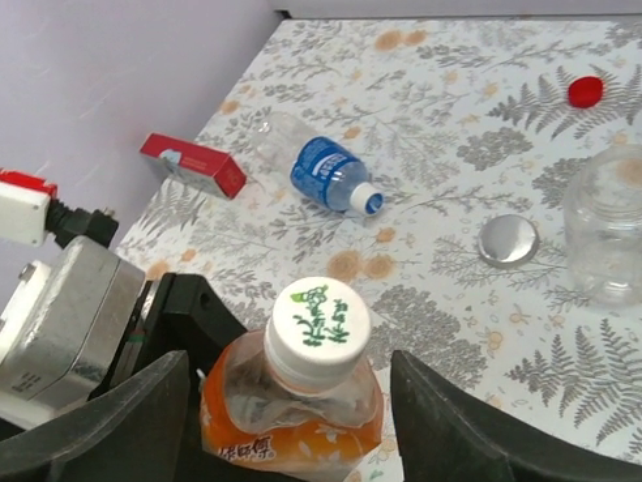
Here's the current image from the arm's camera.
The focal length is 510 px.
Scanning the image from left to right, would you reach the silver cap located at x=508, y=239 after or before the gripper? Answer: after
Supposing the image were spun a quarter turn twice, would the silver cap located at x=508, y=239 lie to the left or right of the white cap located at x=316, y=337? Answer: left
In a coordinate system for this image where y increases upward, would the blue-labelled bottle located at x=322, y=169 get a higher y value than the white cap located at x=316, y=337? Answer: yes
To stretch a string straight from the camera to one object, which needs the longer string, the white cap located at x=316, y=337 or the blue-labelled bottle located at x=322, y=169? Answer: the blue-labelled bottle
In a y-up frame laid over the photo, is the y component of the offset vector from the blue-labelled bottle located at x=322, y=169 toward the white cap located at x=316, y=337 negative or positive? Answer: negative
